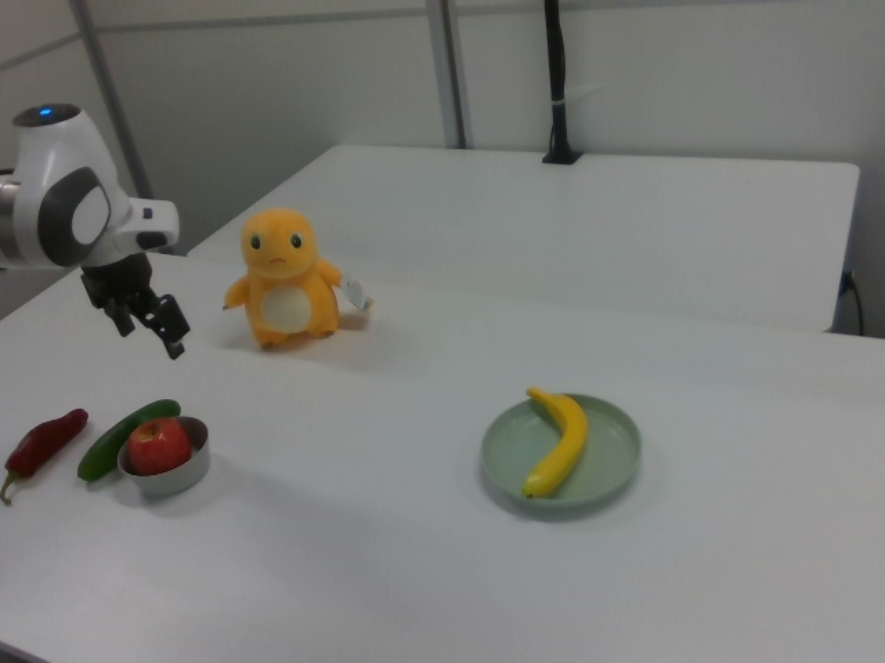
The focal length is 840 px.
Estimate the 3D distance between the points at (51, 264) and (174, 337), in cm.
21.7
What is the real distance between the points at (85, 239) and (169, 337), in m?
0.215
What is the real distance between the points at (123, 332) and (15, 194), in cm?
33.1
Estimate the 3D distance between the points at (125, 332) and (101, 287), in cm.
14.1
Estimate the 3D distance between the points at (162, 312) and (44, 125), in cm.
26.0
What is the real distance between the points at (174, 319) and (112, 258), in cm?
11.1
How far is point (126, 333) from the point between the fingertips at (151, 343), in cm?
4.3
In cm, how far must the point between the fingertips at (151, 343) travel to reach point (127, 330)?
4.3
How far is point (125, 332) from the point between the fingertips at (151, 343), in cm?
4.3
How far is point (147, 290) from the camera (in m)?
1.035
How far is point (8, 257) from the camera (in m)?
0.849
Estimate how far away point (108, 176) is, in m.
0.925
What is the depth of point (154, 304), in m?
1.032
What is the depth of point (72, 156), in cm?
87.1
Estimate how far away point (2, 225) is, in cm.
82.9
